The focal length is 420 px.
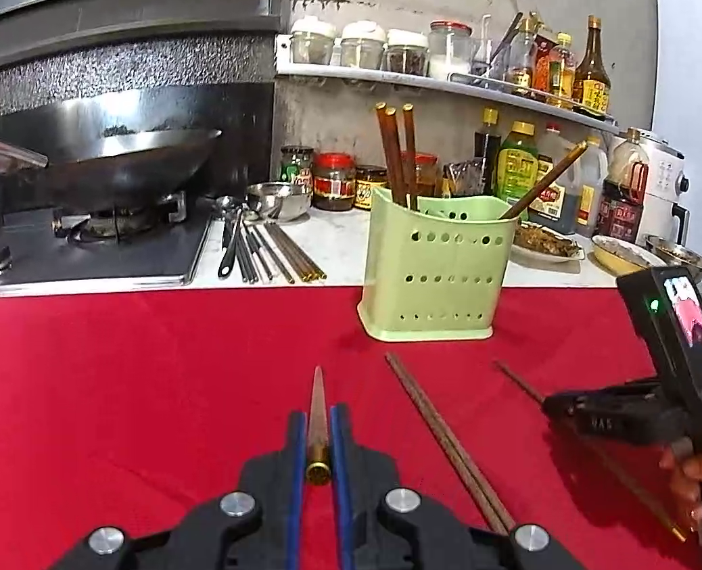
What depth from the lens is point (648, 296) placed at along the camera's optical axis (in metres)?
0.201

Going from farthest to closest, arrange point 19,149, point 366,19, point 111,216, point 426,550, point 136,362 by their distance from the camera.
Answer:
point 366,19, point 111,216, point 19,149, point 136,362, point 426,550

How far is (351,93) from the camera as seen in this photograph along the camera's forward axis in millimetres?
819

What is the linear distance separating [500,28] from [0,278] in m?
1.095

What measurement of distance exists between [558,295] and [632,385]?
0.293 meters

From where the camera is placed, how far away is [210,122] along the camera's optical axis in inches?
30.55

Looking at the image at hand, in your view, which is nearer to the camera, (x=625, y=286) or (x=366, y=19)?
(x=625, y=286)

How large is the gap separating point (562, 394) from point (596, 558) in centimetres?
14.2

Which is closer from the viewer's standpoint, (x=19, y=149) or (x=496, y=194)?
(x=19, y=149)

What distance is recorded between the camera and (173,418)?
0.274 m

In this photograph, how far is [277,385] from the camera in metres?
0.326

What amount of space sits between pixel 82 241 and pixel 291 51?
1.622 ft

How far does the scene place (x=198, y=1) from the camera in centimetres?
63.7

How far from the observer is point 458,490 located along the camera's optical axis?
24.3 cm

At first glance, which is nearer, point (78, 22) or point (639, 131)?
point (78, 22)

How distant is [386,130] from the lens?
0.288m

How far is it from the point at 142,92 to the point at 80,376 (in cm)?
66.3

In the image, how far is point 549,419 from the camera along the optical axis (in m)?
0.313

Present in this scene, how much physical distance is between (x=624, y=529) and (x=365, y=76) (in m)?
0.740

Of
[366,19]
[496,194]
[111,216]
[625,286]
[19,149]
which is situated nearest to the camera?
[625,286]

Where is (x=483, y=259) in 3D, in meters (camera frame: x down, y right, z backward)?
(-0.025, 0.128, -0.387)

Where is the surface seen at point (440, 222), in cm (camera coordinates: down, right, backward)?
(-5.6, 8.0, -36.2)

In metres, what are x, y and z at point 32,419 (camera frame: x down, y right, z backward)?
(0.100, -0.245, -0.240)
